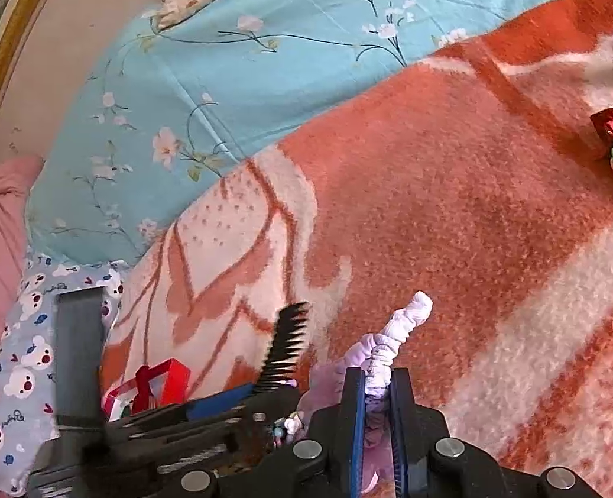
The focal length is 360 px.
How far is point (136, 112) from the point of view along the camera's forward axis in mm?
506

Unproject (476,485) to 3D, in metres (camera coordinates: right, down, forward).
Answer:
(0.031, 0.046, 0.054)

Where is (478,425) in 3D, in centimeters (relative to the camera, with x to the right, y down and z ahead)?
(8.0, 8.4, 14.5)

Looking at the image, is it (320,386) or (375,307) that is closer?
(320,386)

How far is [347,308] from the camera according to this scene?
297 millimetres

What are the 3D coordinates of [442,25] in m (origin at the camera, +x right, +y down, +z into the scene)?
(0.157, -0.292, 0.380)

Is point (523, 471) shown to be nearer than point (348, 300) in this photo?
Yes

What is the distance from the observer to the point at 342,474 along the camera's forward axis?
6.7cm

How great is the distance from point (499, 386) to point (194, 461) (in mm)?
152

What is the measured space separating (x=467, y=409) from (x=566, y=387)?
0.169 feet

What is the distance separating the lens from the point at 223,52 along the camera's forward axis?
447 millimetres

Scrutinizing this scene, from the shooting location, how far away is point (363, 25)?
405 millimetres

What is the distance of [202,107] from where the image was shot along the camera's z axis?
494mm

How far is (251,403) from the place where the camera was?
0.664ft

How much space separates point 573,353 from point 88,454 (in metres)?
0.232

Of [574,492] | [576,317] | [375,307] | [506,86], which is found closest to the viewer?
[574,492]

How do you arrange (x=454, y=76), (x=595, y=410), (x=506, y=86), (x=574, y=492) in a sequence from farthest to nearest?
(x=454, y=76) > (x=506, y=86) > (x=595, y=410) > (x=574, y=492)

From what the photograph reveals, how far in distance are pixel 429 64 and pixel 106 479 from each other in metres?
0.472

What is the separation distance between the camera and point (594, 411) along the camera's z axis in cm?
10.5

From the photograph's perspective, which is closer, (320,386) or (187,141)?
(320,386)

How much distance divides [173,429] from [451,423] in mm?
141

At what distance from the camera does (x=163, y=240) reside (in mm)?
622

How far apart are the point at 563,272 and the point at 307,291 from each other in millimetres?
246
